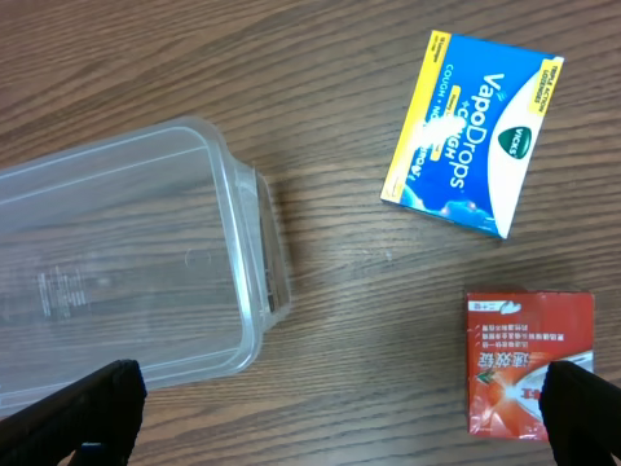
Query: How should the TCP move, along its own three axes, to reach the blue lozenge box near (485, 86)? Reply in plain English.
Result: 9.0 centimetres to the right, 4.6 centimetres up and 19.8 centimetres forward from the fingertips.
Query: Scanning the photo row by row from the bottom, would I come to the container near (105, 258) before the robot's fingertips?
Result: No.
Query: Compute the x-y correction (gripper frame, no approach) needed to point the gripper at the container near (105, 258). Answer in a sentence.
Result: The gripper should go 18.7 centimetres to the left and 8.8 centimetres down.
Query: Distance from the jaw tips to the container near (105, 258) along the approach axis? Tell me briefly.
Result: 22.3 centimetres along the approach axis.
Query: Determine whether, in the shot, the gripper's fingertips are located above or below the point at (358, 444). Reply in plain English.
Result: In the shot, the gripper's fingertips are above the point at (358, 444).
